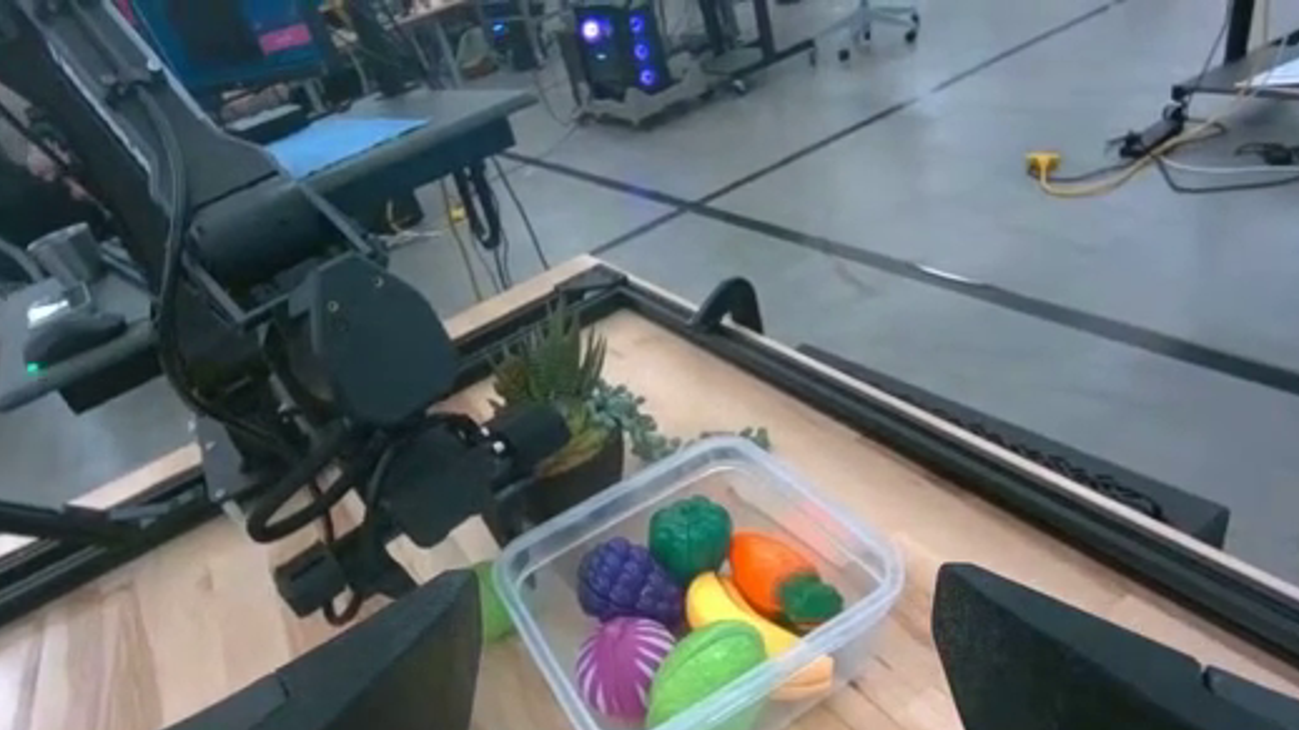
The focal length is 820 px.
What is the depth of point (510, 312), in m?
0.87
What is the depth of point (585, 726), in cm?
35.0
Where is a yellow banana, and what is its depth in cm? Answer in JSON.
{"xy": [715, 603], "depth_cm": 43.1}
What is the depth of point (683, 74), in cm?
483.5
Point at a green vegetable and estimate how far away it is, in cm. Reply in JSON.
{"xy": [693, 528], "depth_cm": 45.7}
